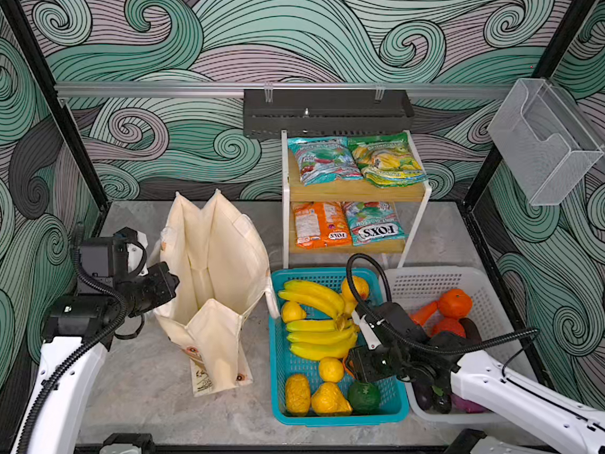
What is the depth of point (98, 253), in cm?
53.7
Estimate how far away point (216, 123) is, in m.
1.06
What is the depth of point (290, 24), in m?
0.86
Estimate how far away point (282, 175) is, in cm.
79.0
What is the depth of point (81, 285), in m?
0.54
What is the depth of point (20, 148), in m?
0.88
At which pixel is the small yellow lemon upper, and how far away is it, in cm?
(291, 312), 93.3 cm
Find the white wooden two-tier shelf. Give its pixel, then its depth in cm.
(342, 190), 79.0 cm
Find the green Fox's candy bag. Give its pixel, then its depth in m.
(369, 220), 0.930 m
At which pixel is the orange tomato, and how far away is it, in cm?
(454, 304), 93.3 cm
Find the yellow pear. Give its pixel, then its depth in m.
(328, 401), 0.786 m
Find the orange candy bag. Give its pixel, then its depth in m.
(317, 224), 0.933 m
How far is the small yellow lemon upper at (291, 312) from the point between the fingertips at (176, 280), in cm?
31.2
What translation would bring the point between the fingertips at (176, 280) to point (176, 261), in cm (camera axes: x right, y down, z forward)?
-0.5, -3.6, 2.2
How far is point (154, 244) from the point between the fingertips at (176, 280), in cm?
8.2
